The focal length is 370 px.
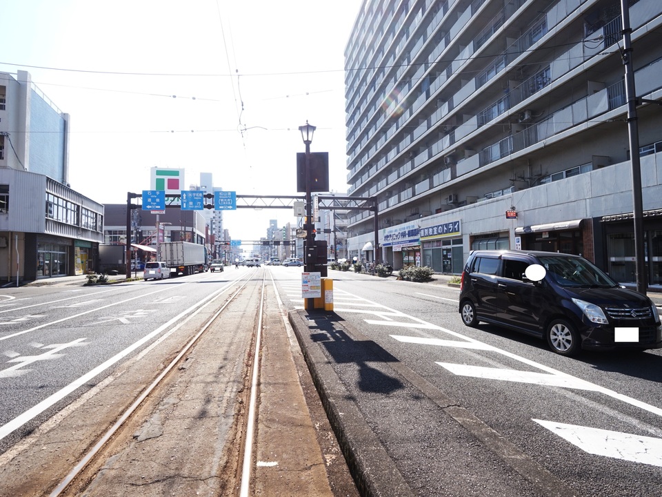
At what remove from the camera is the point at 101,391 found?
462cm

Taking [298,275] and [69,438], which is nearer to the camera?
[69,438]

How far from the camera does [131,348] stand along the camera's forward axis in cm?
684

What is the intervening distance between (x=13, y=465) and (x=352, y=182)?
6242 cm

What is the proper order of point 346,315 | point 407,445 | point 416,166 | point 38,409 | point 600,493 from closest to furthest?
point 600,493, point 407,445, point 38,409, point 346,315, point 416,166

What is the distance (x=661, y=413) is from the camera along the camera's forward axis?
376cm

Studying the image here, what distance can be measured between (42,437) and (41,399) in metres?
1.14

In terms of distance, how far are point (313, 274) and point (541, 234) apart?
14.9m

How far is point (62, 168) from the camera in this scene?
44.5 meters

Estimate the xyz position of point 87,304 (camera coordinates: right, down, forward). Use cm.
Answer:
(-922, 213, 1402)

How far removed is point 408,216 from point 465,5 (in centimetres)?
1939

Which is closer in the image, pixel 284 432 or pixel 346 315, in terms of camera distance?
pixel 284 432

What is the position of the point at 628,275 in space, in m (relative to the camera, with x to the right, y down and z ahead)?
(12.20, 1.09, 15.19)

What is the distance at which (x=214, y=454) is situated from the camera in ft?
10.2

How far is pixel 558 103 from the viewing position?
2031 cm

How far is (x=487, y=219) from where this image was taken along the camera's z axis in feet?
78.5

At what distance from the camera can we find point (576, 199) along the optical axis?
1698 cm

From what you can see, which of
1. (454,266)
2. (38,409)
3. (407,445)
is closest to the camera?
(407,445)

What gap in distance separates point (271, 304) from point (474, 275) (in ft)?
25.2

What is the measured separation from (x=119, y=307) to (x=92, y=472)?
11403 mm

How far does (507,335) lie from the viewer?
7.71m

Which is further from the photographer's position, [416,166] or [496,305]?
[416,166]

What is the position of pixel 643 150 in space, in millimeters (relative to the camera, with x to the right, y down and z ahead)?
(13230, -4166, 15703)
